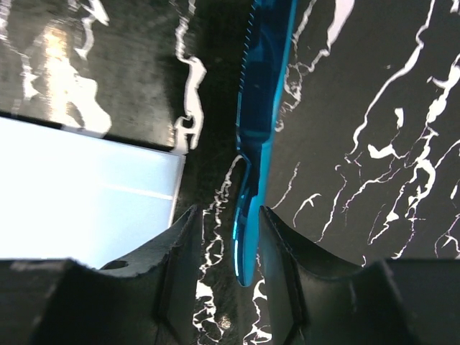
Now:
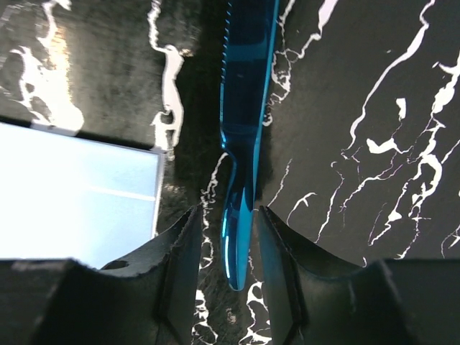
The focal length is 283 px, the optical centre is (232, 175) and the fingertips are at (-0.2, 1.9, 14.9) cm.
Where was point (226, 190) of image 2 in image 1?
[238, 190]
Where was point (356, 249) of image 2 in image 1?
[356, 248]
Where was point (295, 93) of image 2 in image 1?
[305, 102]
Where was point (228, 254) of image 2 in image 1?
[237, 252]
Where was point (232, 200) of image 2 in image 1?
[243, 199]
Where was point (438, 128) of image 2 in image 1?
[431, 136]
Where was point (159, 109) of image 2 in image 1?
[180, 114]
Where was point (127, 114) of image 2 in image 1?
[151, 119]
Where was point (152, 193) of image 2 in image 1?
[170, 193]
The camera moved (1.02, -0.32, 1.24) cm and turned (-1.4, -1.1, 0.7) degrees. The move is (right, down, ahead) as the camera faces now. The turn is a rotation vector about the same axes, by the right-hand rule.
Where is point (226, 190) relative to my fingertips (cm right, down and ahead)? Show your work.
In image 1: (238, 190)
Lens distortion: small
Without the rotation = (238, 190) rotated by (1.4, 1.1, -0.7) degrees = (244, 183)
Disparity in x = 244 - 226 = 18 px
Pixels from centre = 244 - 232 = 12 px
Depth = (focal length * move right - pixels from centre * move ahead) / disparity = (283 * 1.02 - 12 * 1.24) / 18 = (288.66 - 14.88) / 18 = 273.78 / 18 = 15.2 cm
Right of the camera = (x - centre x) * depth / focal length = (226 - 232) * 15.2 / 283 = -0.3 cm
Down from the camera = (y - centre y) * depth / focal length = (190 - 175) * 15.2 / 283 = 0.8 cm
Offset = (right, down, depth) - fingertips = (-0.3, 0.8, 15.2) - (-0.2, 1.9, 14.9) = (-0.1, -1.1, 0.3) cm
Between the fingers? maybe
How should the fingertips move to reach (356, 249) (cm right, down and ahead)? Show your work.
In image 1: (356, 248)
Lens distortion: small
Without the rotation = (356, 248) rotated by (1.4, 1.1, -0.7) degrees = (363, 240)
Disparity in y = 240 - 249 = -9 px, too small to triangulate
Depth ~ 18.0 cm
Right of the camera = (x - centre x) * depth / focal length = (356 - 232) * 18.0 / 283 = 7.9 cm
Down from the camera = (y - centre y) * depth / focal length = (249 - 175) * 18.0 / 283 = 4.7 cm
Offset = (right, down, depth) - fingertips = (7.9, 4.7, 18.0) - (-0.2, 1.9, 14.9) = (8.1, 2.8, 3.1) cm
Between the fingers? no
